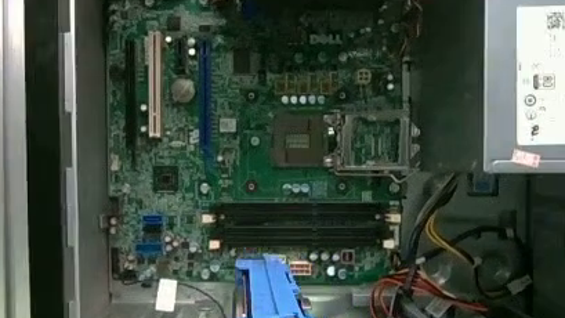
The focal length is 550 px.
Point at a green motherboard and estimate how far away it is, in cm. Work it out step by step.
Pixel: (260, 129)
Edge pixels: (110, 134), (410, 140)
Size in the image = √((410 − 110)² + (140 − 134)²) = 300 px
Actual size ≈ 24.2 cm
Distance from the camera = focal length × actual size ÷ size in the image = 550 × 24.2 ÷ 300 = 44.4 cm
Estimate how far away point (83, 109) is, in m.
0.402
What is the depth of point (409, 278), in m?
0.416
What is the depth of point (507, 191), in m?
0.457
